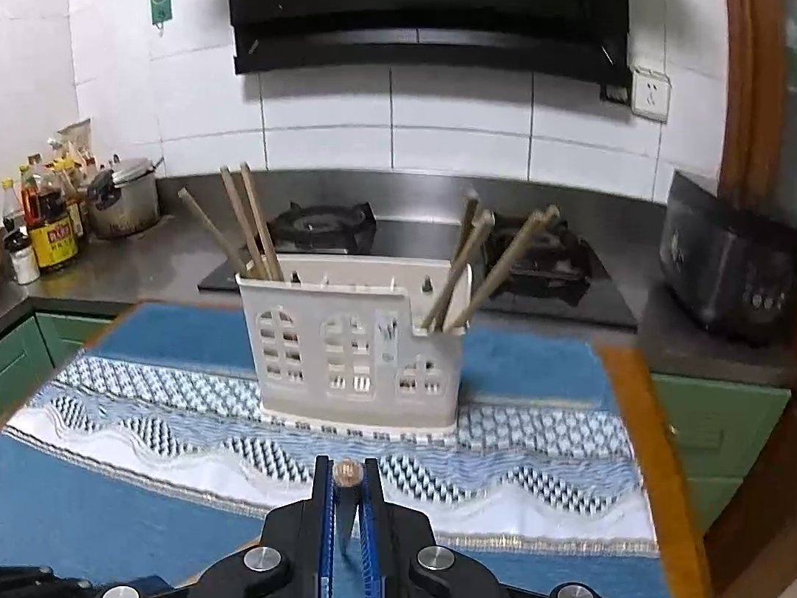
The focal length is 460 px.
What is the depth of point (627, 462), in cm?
34.9
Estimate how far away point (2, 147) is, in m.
0.890
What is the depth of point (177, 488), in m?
0.366
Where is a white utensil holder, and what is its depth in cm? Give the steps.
Position in the image: (343, 352)
Edge pixels: (250, 339), (461, 349)
Span in pixels = sqrt((461 - 250)**2 + (349 - 339)**2) = 211 px
Real span ~ 18.5 cm
Depth = focal length * real span / span in pixels = 460 * 18.5 / 211 = 40.3 cm
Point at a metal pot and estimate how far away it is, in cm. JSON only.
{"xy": [121, 199], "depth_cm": 102.4}
